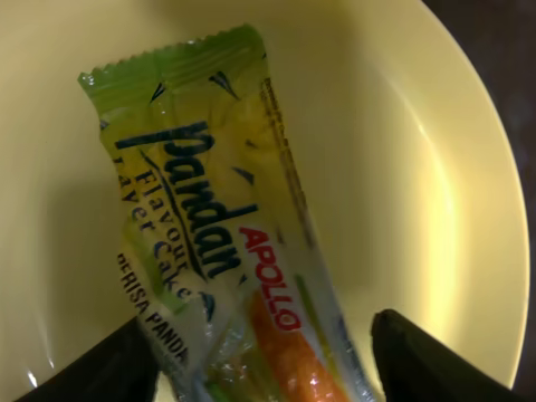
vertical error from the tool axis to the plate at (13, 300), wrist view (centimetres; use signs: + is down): -1.0
